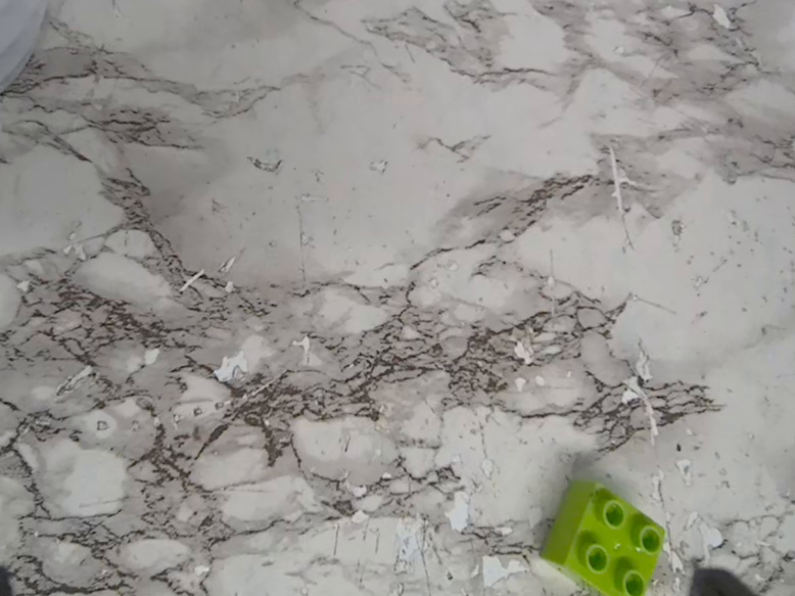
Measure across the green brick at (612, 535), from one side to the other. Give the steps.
Physical size ≈ 3.1 cm
Edge pixels: (583, 582), (632, 506)
Size in the image = sqrt((632 - 583)^2 + (582 - 506)^2) = 90 px
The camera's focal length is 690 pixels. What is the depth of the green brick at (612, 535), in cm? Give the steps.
Depth = focal length * physical size / size in the image = 690 * 3.1 / 90 = 23.8 cm
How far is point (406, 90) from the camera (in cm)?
30.4
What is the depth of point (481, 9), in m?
0.32
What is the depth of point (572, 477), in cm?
27.3
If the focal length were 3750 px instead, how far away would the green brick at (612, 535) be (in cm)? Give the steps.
Depth = focal length * physical size / size in the image = 3750 * 3.1 / 90 = 129.2 cm
